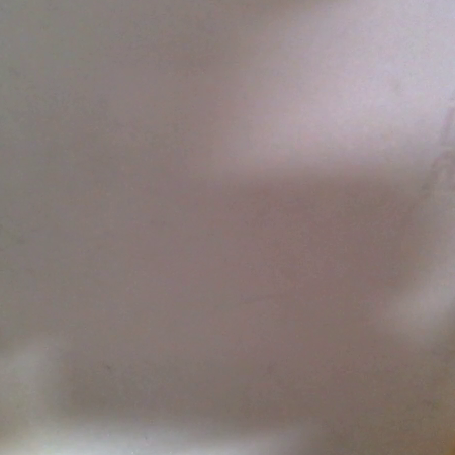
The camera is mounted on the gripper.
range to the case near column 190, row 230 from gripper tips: 0.056 m
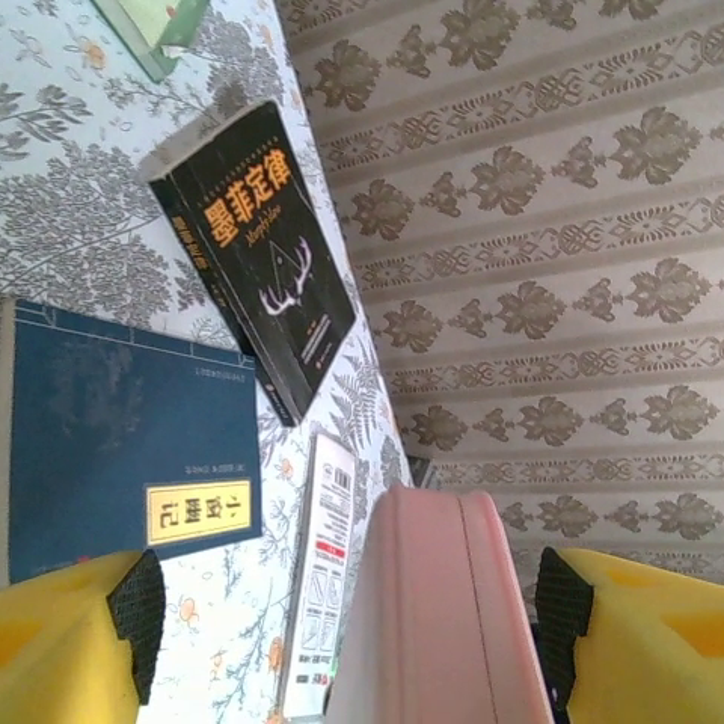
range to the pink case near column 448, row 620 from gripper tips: 0.025 m
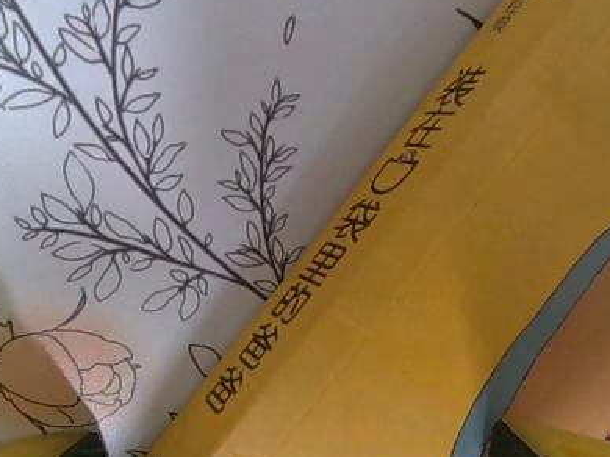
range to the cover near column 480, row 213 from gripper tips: 0.046 m
